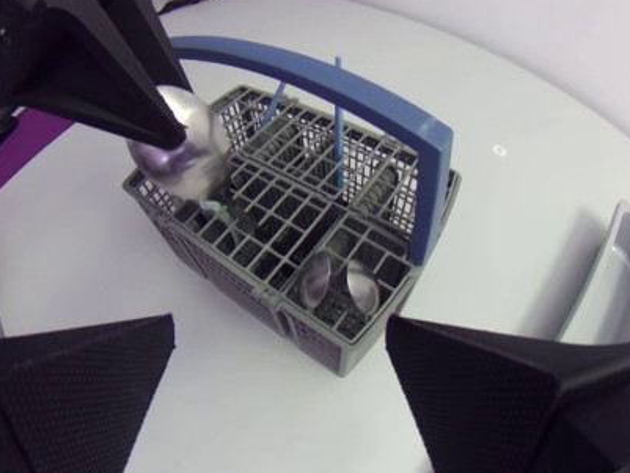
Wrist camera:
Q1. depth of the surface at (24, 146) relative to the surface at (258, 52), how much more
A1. 33.4 cm.

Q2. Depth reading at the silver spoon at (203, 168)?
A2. 14.7 cm.

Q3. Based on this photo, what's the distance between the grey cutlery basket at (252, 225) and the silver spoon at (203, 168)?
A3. 8.1 cm.

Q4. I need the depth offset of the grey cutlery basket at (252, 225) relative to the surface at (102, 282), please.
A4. -11.7 cm.

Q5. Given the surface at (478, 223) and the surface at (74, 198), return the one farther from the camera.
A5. The surface at (74, 198).

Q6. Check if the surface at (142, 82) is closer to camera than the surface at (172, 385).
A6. Yes.

